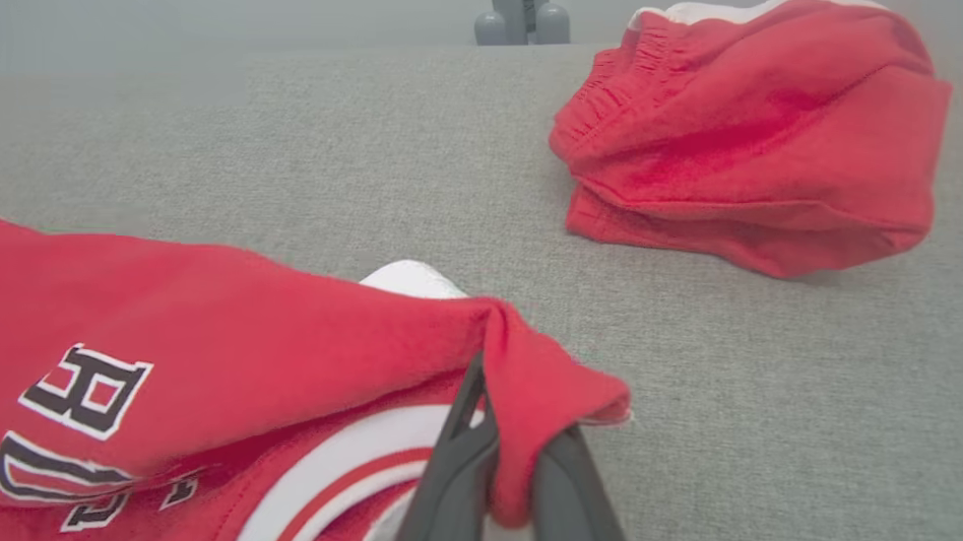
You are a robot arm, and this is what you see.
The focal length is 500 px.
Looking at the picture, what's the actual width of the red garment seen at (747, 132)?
I'd estimate 12.6cm.
